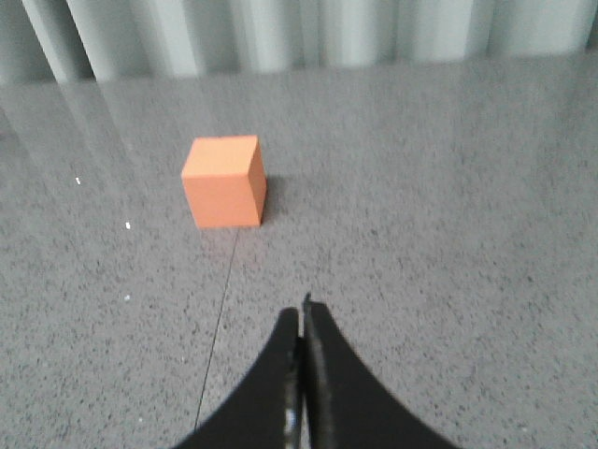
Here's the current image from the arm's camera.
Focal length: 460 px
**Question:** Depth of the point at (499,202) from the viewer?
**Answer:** 42.2 cm or so.

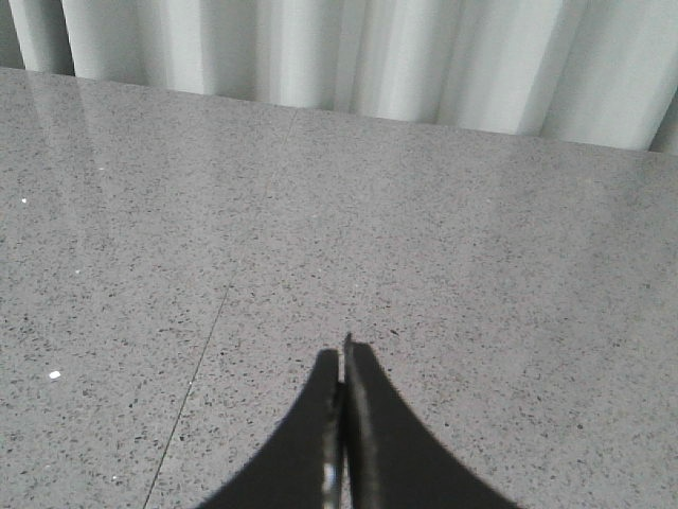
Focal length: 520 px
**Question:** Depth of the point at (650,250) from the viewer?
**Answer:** 47.4 cm or so.

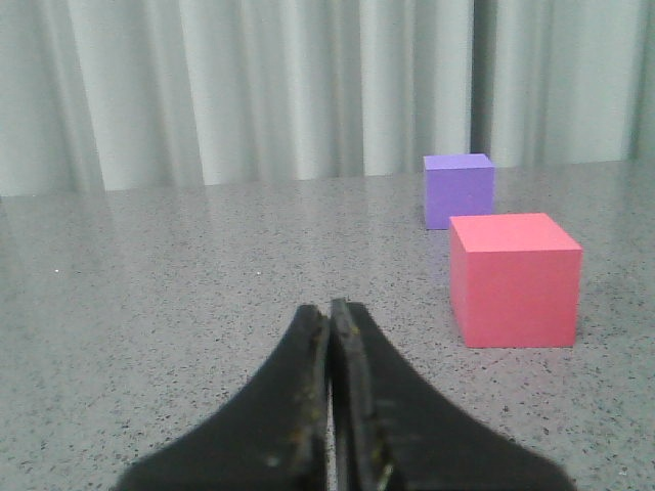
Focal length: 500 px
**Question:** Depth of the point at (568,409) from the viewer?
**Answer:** 23.9 cm or so.

